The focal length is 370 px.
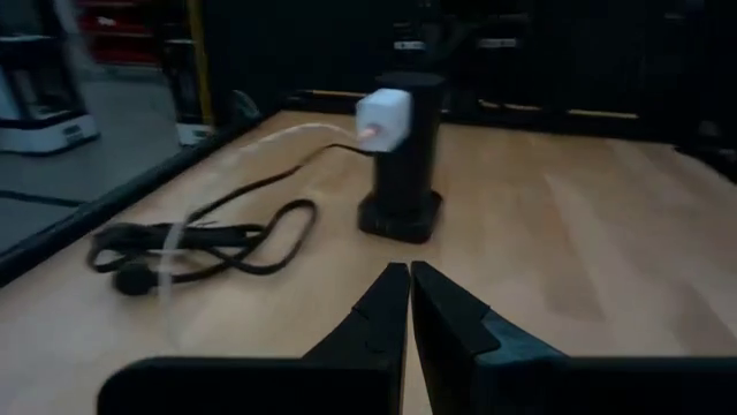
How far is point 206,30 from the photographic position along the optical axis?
4.529ft

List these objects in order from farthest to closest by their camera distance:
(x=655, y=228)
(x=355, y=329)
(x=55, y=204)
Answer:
(x=55, y=204), (x=655, y=228), (x=355, y=329)

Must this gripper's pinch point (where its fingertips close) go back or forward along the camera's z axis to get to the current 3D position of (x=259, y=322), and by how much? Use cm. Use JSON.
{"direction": "forward", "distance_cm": 17.2}

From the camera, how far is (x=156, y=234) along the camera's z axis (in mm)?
319

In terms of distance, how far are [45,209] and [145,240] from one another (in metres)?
2.357

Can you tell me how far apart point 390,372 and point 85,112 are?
12.363 ft

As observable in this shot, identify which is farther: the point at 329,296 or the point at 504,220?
the point at 504,220

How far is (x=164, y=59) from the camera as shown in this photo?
2.589 m

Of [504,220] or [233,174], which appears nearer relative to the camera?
[504,220]

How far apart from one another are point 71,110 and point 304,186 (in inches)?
131.91

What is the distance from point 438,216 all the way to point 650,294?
0.200 metres

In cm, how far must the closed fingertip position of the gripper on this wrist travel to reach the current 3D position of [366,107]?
20.3

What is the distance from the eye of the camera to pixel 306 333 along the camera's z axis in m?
0.274

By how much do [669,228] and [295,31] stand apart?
3.995 feet

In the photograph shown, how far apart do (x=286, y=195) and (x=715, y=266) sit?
0.449 meters

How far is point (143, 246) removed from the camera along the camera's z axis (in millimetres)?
310

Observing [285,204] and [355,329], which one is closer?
[355,329]

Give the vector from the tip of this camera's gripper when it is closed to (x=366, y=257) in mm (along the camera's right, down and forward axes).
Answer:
(-14, 25, 245)

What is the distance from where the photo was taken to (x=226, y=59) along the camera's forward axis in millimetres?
1412

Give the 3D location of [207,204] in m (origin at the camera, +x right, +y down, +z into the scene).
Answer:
(-0.187, -0.007, 0.424)

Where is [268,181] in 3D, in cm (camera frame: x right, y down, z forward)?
(-13.2, -3.8, 48.1)

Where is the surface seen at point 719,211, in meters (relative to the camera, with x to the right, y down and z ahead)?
(0.417, 0.001, 0.442)

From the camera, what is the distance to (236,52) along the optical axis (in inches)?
54.33

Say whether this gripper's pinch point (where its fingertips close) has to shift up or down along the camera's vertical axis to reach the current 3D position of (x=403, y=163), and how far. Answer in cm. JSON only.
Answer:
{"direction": "up", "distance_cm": 6.4}

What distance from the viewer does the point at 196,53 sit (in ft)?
4.717

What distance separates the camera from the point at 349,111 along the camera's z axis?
75.7cm

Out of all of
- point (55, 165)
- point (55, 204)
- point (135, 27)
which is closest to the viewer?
point (55, 204)
